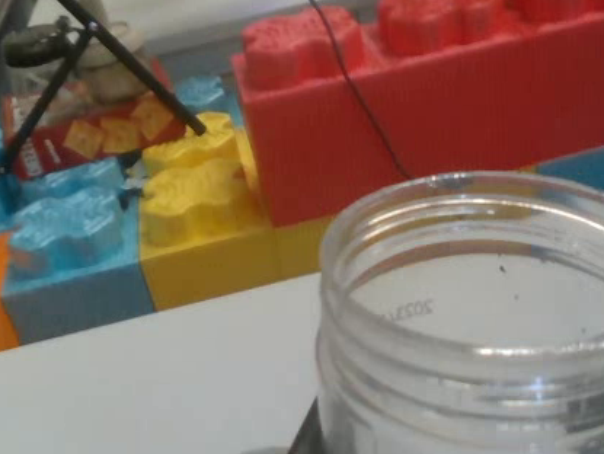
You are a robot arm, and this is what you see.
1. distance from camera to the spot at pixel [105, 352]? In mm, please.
Approx. 641 mm
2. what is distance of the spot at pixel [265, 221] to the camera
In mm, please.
Approx. 940 mm
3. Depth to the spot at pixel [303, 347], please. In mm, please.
Approx. 608 mm
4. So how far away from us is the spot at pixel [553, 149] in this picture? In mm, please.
Approx. 950 mm
